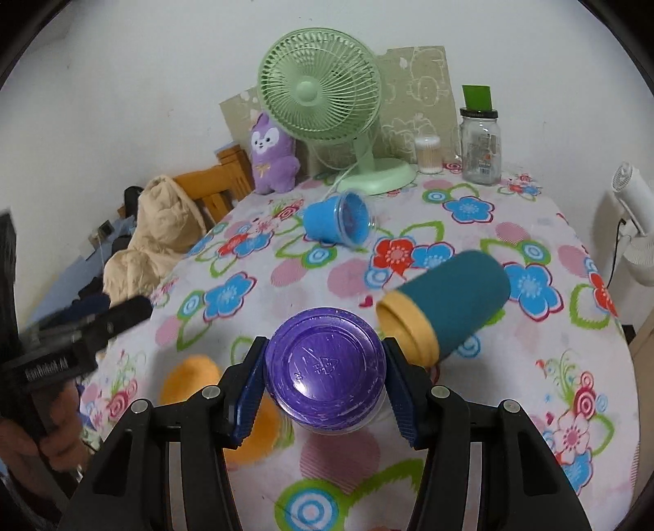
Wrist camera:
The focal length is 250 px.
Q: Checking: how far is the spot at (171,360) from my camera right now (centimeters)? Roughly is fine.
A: approx. 27 cm
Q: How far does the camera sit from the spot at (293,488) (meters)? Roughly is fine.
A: approx. 0.13 m
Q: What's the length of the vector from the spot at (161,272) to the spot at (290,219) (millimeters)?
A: approx. 456 mm
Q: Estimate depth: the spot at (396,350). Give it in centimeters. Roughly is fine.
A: approx. 10 cm
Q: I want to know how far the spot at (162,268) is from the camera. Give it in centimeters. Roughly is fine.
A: approx. 64 cm
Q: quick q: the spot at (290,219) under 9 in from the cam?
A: no
